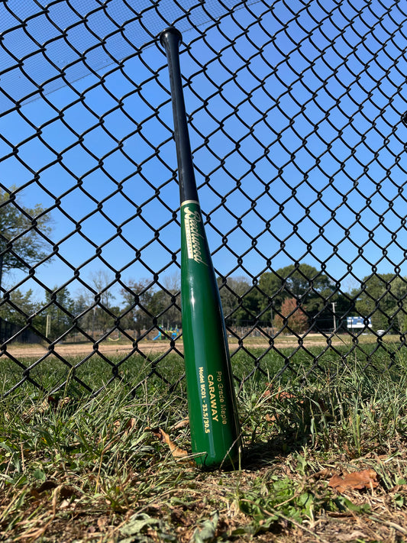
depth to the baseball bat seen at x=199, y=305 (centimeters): 86.4
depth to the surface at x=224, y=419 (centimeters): 82.4
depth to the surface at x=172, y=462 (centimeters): 84.3
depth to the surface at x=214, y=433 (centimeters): 81.8
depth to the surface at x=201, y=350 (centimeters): 84.1
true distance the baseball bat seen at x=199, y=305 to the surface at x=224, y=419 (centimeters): 19.7
